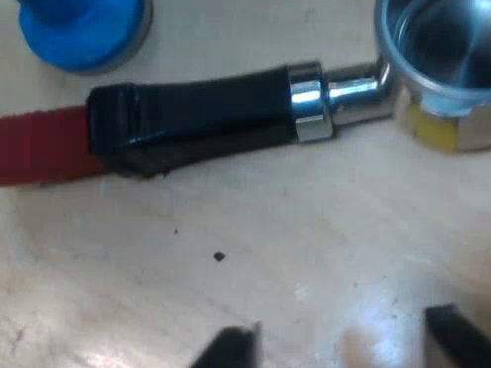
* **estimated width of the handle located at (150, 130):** 28 millimeters.
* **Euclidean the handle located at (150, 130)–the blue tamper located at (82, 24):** 55 millimeters.
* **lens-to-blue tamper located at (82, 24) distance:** 218 millimeters.
